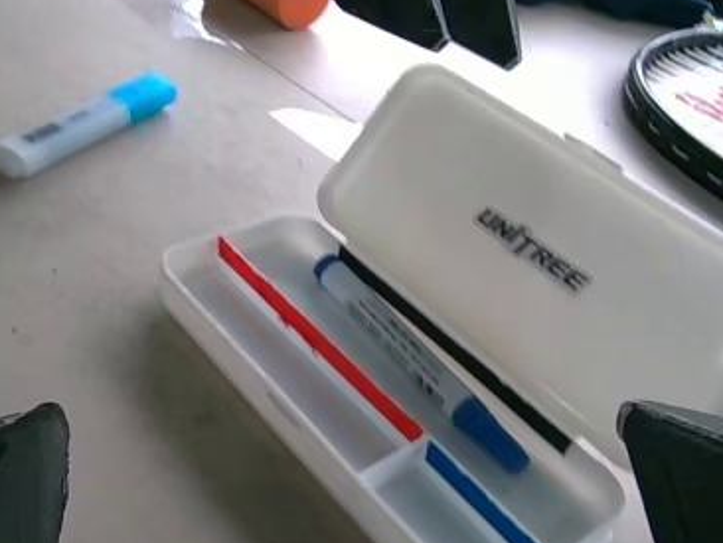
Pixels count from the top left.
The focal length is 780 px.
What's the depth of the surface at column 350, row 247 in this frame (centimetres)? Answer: roughly 35.0 centimetres
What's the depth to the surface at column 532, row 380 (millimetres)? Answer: roughly 297 millimetres
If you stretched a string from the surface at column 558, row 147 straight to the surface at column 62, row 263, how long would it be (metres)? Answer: roughly 0.207 metres
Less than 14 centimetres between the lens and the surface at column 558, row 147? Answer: nope
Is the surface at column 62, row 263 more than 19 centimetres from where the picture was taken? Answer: yep
